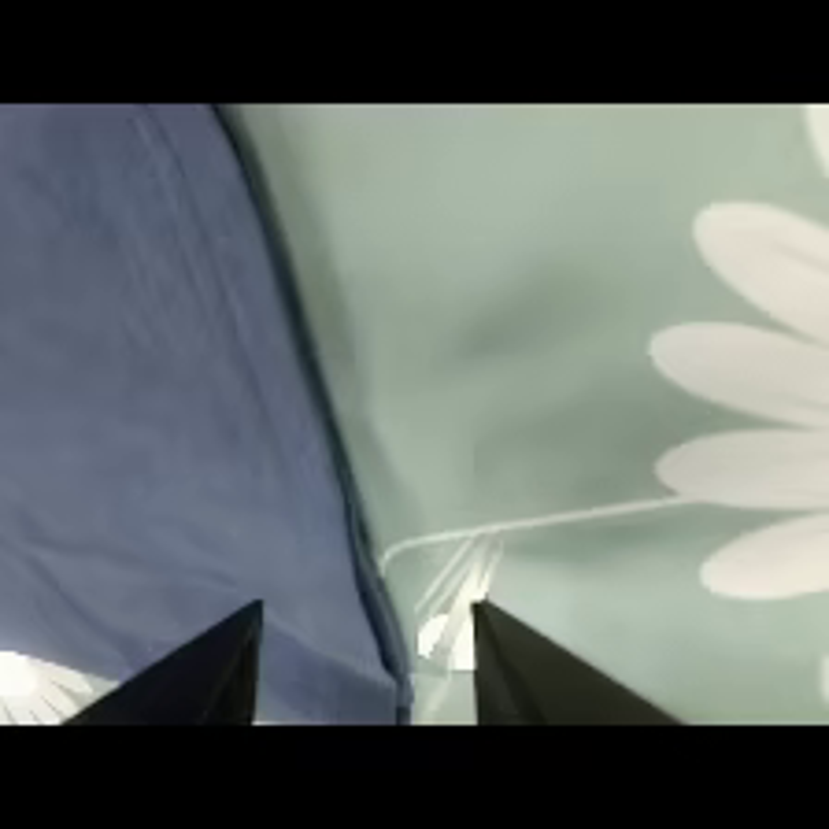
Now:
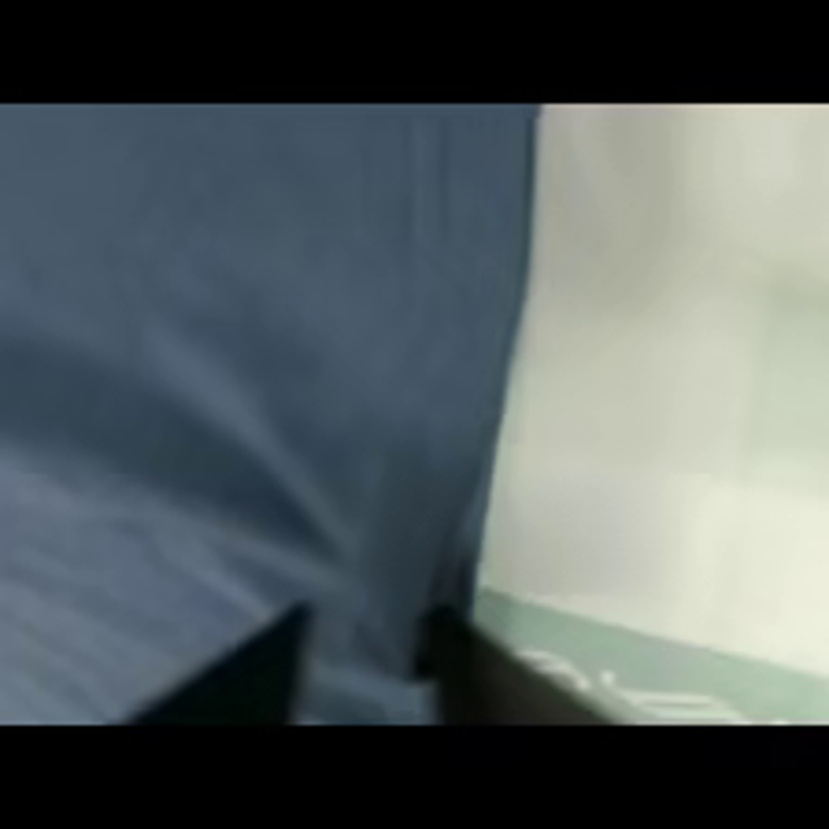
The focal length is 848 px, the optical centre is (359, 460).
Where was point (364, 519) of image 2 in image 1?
out of view
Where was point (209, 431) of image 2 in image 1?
out of view
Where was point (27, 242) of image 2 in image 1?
out of view
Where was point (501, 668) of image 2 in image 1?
on the gripper
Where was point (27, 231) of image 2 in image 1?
out of view
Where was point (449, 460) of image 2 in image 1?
out of view
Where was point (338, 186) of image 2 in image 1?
out of view
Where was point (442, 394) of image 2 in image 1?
out of view
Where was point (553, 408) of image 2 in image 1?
out of view
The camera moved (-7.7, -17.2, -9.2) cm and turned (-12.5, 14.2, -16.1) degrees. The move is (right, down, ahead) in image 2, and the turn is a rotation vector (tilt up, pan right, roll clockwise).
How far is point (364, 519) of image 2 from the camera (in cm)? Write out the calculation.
Same point in image 1: out of view, so can't triangulate
Estimated depth ≈ 22.1 cm
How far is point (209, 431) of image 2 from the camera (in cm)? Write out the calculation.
Same point in image 1: out of view, so can't triangulate
Estimated depth ≈ 23.0 cm
